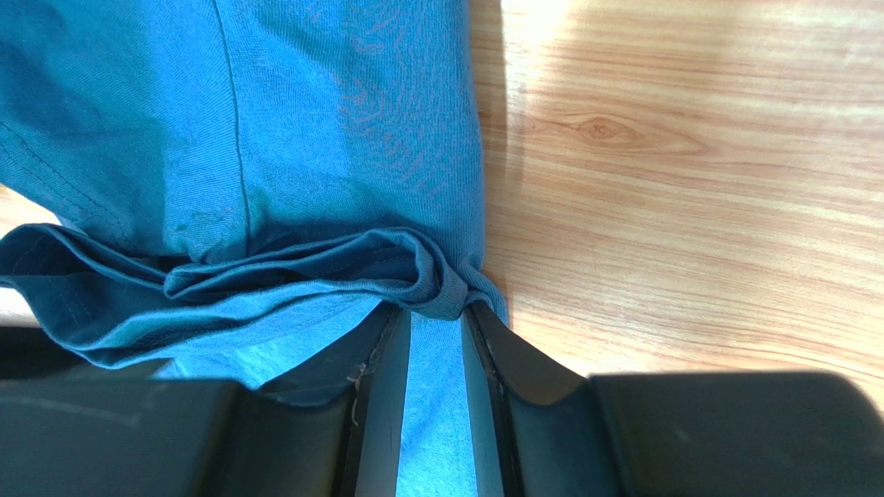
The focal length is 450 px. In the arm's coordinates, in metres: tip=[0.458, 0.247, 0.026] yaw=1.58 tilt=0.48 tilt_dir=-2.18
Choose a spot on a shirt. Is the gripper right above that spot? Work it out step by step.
Shirt: at (311, 134)
Going straight down, the gripper lands at: (434, 298)
Error right in the picture ≈ -0.036 m
Error up in the picture ≈ 0.054 m
Picture right, in the arm's axes = (cos(yaw), sin(yaw)) = (cos(1.58), sin(1.58)) = (-0.009, 1.000)
Picture up, in the arm's axes = (-sin(yaw), cos(yaw)) = (-1.000, -0.009)
Move = error right * picture right + error up * picture up = -0.036 * (-0.009, 1.000) + 0.054 * (-1.000, -0.009) = (-0.054, -0.036) m
New position = tip + move = (0.458, 0.247) + (-0.054, -0.036) = (0.404, 0.211) m
Distance to move = sqrt((-0.054)^2 + (-0.036)^2) = 0.065 m
Lined up (within 0.02 m)? 0.065 >= 0.02, so no
